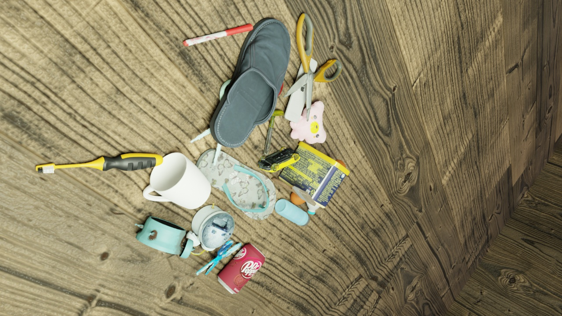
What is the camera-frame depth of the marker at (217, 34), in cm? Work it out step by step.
Edges: (183, 43), (253, 26)
Real size across the view ≈ 12.9 cm
Apparent size = √((253 - 183)² + (43 - 26)²) = 72 px
Focal length ≈ 400 px
Depth = focal length · real size / apparent size = 400 · 12.9 / 72 = 71.7 cm
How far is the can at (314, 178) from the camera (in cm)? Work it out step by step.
Edges: (298, 142), (347, 175)
Real size across the view ≈ 13.9 cm
Apparent size = √((347 - 298)² + (175 - 142)²) = 59 px
Depth = focal length · real size / apparent size = 400 · 13.9 / 59 = 94.2 cm
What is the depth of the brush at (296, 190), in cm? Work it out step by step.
Edges: (278, 177), (317, 207)
Real size across the view ≈ 11.0 cm
Apparent size = √((317 - 278)² + (207 - 177)²) = 49 px
Depth = focal length · real size / apparent size = 400 · 11.0 / 49 = 89.8 cm
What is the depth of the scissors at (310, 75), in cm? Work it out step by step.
Edges: (308, 15), (289, 121)
Real size across the view ≈ 23.4 cm
Apparent size = √((308 - 289)² + (121 - 15)²) = 108 px
Depth = focal length · real size / apparent size = 400 · 23.4 / 108 = 86.7 cm
